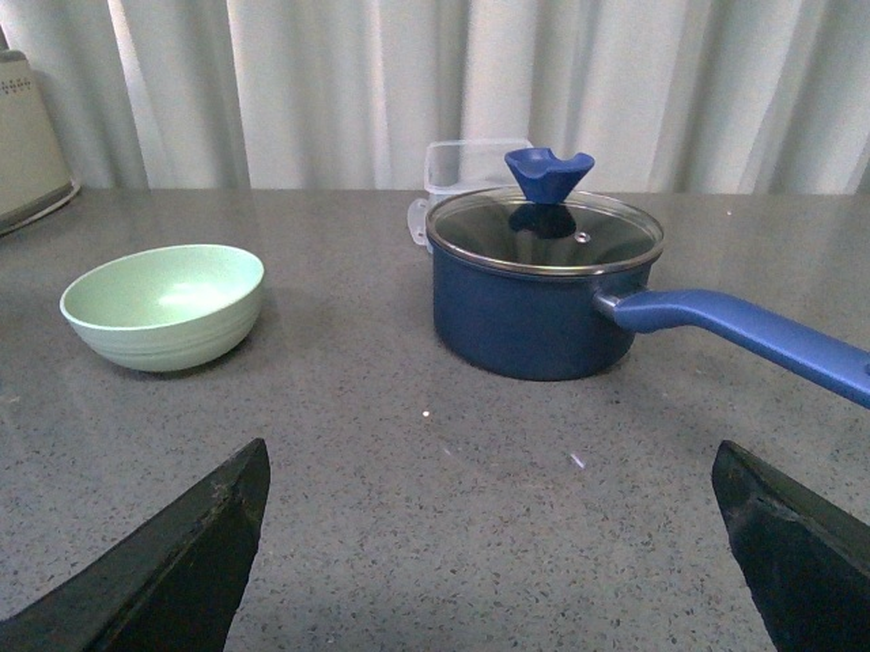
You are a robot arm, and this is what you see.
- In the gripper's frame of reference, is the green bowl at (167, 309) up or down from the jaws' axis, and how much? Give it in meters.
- down by 0.135 meters
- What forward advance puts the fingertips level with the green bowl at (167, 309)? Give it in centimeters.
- 31.5 centimeters
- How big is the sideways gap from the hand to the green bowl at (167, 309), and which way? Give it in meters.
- left by 0.229 meters
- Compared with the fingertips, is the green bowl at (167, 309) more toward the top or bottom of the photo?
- top
